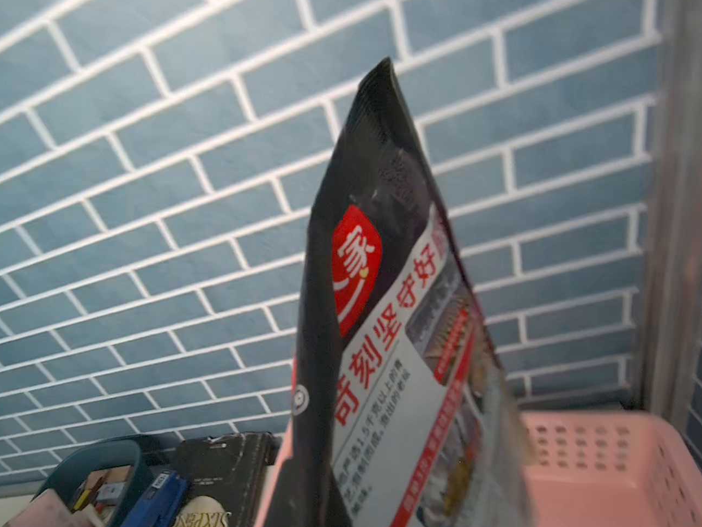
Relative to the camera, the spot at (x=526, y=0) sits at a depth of 262 millimeters.
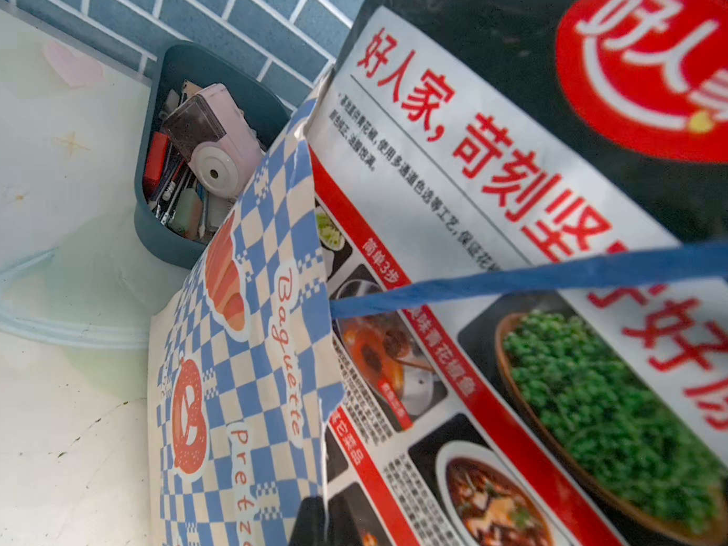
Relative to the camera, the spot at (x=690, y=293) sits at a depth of 70 millimeters.
